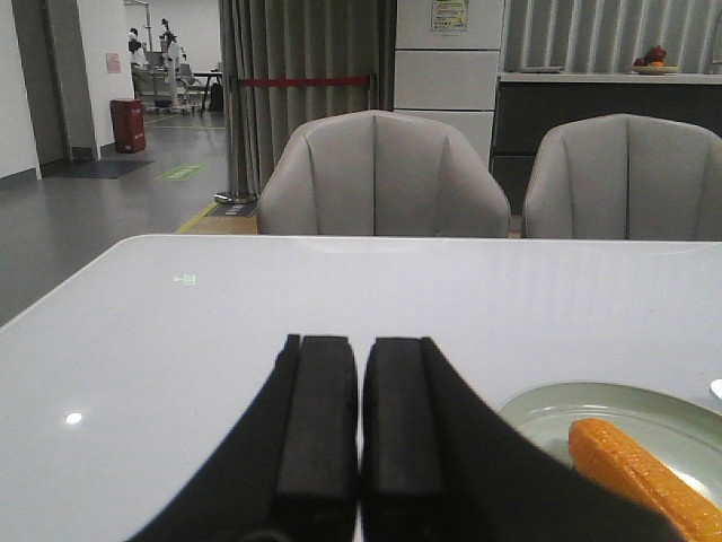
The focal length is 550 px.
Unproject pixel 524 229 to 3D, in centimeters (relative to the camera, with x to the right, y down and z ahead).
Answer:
(31.2, -3.1, 106.7)

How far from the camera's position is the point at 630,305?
64.0 centimetres

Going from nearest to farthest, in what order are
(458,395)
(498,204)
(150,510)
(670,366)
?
(458,395), (150,510), (670,366), (498,204)

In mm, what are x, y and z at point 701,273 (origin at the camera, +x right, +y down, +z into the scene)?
(448, 37, 738)

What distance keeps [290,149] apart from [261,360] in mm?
649

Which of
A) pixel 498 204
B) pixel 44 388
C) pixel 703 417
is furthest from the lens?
pixel 498 204

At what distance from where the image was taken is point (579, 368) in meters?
0.51

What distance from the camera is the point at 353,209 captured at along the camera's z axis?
1132 millimetres

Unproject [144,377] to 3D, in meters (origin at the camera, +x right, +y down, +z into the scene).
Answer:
(-0.191, 0.116, 0.490)

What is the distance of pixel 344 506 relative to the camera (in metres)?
0.07

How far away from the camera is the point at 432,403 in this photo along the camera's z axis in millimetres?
92

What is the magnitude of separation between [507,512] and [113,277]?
0.71m

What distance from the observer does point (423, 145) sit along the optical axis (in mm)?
1123

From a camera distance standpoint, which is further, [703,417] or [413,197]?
[413,197]

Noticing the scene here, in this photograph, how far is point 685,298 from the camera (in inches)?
26.07

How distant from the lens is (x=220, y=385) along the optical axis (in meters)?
0.48

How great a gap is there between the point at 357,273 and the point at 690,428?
0.42 metres

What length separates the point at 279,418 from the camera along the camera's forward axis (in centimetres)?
8.5

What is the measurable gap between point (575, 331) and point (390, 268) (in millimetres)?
256

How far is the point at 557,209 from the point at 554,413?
0.74 meters

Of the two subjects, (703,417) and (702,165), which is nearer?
(703,417)

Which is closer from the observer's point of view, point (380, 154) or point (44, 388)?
point (44, 388)

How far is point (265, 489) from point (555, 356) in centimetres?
50.8
